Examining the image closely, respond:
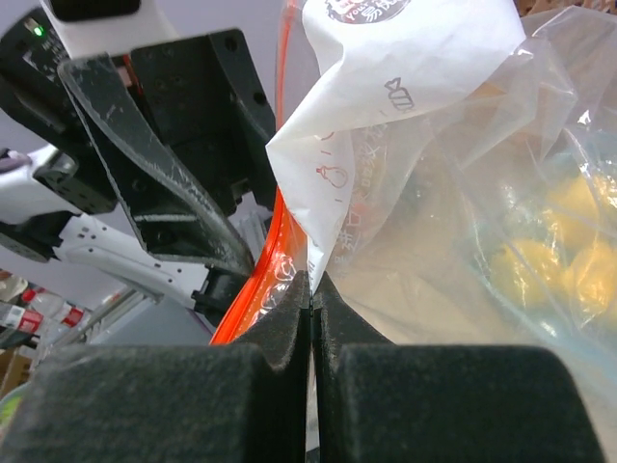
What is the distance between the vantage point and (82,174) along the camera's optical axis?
28.5 cm

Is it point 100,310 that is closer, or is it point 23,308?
point 100,310

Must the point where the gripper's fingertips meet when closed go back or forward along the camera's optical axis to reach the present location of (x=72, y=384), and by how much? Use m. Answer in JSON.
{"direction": "back", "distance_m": 0.117}

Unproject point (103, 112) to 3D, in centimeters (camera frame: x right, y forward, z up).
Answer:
(-9.4, 16.7, 5.5)

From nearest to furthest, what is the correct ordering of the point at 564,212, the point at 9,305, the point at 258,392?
the point at 258,392 < the point at 564,212 < the point at 9,305

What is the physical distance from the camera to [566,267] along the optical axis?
0.387 metres

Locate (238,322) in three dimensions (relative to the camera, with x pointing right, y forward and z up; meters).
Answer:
(-0.033, 0.164, -0.037)

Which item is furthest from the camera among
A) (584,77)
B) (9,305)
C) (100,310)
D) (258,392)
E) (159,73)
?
(9,305)

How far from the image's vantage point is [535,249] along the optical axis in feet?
1.330

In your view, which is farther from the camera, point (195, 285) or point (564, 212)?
point (195, 285)

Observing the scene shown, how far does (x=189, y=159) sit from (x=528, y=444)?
8.30 inches

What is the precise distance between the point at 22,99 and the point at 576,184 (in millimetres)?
505

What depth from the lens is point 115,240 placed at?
51.2cm

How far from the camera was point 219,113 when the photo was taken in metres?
0.217

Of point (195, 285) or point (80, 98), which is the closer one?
point (80, 98)

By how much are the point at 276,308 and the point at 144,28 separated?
18.8cm

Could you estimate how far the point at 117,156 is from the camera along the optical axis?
18.5 centimetres

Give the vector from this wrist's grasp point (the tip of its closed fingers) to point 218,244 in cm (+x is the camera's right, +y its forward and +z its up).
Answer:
(-4.2, 1.8, 1.2)

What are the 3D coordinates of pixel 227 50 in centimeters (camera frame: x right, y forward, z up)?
(-4.7, 20.2, 10.0)

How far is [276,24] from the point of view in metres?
0.635

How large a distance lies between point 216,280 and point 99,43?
1.253 ft

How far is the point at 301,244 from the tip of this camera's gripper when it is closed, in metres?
0.016

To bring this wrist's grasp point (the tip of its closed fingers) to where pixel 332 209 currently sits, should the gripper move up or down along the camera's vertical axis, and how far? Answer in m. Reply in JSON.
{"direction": "up", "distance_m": 0.026}

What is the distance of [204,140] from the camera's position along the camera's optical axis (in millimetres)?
216

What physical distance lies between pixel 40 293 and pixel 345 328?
124.4 cm

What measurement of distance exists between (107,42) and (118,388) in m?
0.219

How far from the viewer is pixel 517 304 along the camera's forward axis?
0.391 meters
